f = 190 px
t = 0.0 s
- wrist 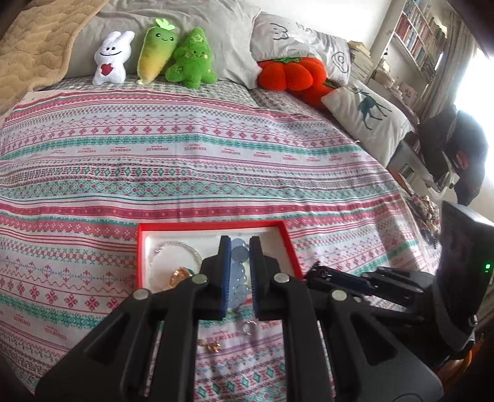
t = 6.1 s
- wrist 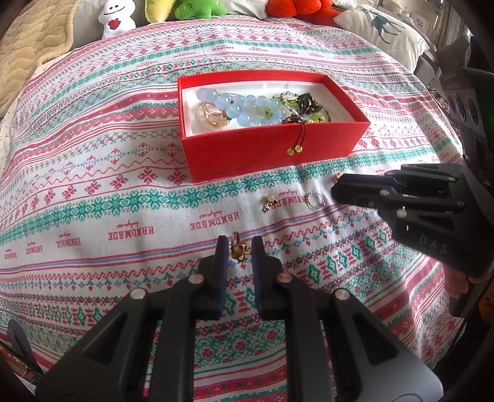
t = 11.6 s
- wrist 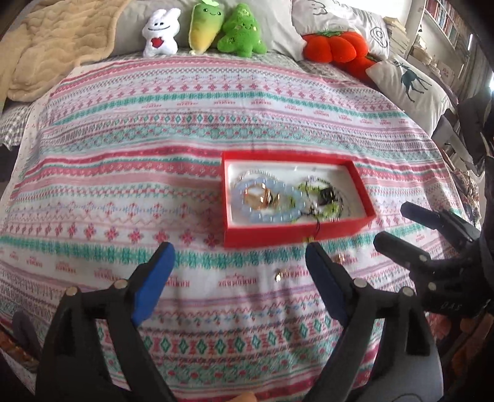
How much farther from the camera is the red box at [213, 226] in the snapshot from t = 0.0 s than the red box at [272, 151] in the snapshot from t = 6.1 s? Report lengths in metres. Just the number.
0.060
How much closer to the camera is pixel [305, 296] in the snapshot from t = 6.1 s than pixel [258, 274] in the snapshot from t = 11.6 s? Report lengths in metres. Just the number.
0.125
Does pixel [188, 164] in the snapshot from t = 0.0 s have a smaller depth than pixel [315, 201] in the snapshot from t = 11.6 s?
no
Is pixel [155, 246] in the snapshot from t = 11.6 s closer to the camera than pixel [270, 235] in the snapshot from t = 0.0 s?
yes
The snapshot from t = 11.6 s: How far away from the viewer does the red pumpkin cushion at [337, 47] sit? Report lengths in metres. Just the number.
0.517
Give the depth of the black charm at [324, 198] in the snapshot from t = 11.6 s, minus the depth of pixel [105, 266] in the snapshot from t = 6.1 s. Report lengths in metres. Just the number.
0.088
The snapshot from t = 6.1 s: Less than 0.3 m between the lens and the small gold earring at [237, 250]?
yes
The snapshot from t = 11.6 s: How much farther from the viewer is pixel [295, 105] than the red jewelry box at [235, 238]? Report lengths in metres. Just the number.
0.181
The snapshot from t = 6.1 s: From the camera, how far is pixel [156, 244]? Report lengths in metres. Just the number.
0.130
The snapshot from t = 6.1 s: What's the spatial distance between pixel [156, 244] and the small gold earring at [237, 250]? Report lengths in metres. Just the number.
0.060
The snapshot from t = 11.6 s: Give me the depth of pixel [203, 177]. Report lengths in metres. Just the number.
0.247
